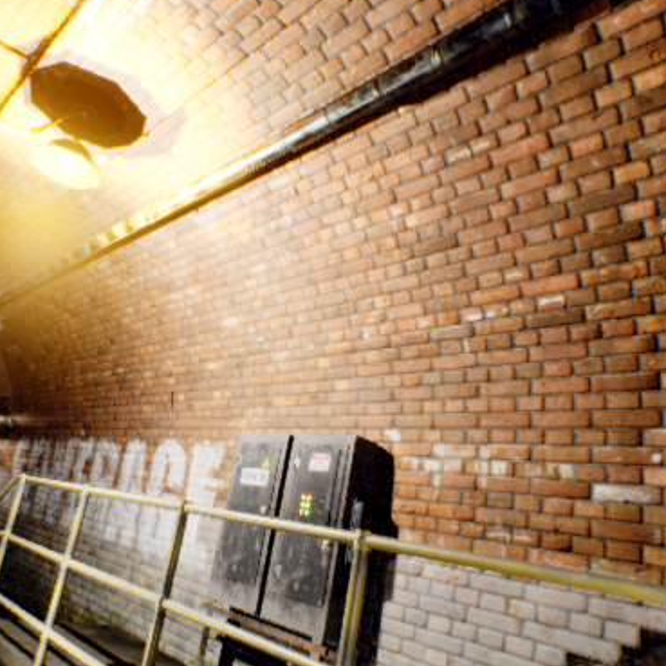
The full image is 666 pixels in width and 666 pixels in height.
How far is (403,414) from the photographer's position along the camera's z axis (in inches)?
157

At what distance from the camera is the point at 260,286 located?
482 centimetres

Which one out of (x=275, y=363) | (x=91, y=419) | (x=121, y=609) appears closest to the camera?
(x=275, y=363)

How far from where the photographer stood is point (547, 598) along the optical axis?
10.0 ft

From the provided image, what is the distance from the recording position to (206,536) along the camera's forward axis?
4948 mm

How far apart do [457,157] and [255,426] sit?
2710 millimetres

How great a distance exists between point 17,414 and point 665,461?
30.2 feet

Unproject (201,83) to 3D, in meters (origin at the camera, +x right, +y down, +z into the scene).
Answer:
(-0.85, -1.55, 3.67)

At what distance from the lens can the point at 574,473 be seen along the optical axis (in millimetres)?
3189

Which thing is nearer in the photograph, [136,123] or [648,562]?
[648,562]

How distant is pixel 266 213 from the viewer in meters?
4.44

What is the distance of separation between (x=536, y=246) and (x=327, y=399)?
1850 mm

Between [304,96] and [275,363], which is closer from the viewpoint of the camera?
[304,96]

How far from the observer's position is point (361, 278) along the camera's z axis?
13.7 ft

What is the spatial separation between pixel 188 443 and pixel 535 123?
159 inches

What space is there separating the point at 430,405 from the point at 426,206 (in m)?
1.25

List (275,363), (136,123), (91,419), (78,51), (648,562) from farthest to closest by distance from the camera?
1. (91,419)
2. (275,363)
3. (136,123)
4. (78,51)
5. (648,562)

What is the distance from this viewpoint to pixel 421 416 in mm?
3890

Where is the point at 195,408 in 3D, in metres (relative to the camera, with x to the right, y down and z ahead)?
(-1.39, 0.77, 5.61)

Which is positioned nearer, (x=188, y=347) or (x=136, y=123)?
(x=136, y=123)

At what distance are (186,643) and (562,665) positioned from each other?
10.2 ft

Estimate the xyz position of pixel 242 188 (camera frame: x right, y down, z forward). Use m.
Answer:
(-0.71, -1.08, 4.41)

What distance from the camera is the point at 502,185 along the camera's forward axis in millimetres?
3409
